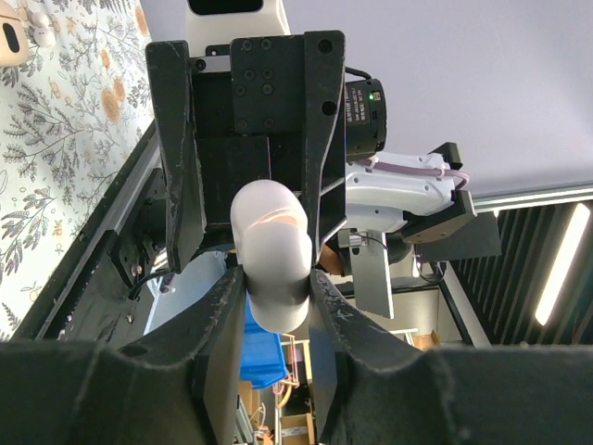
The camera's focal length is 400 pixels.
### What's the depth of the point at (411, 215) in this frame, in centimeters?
Around 49.7 cm.

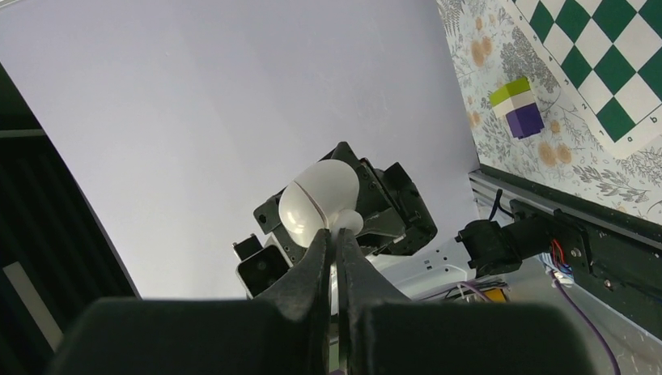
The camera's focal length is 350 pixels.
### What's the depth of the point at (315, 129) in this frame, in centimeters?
Around 84.2 cm.

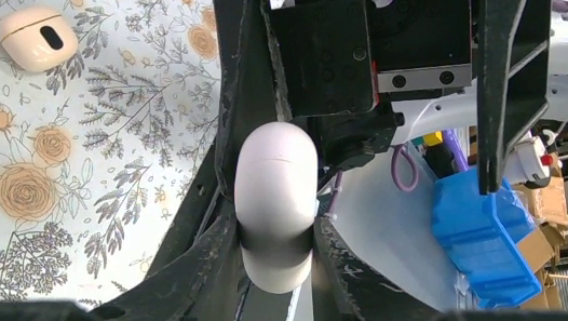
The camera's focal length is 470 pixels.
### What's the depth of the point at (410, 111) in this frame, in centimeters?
Around 43.0 cm.

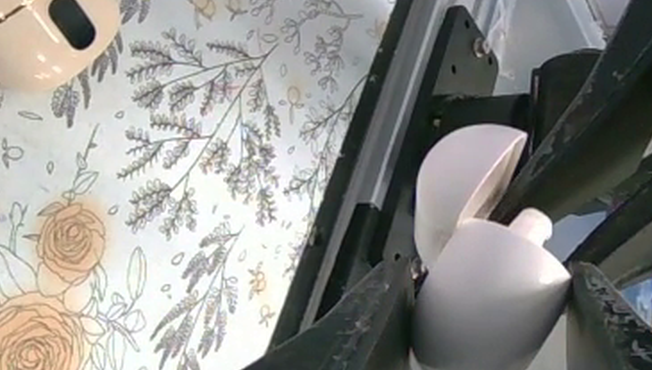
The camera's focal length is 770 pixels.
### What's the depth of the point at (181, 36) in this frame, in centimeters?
Around 35.1 cm.

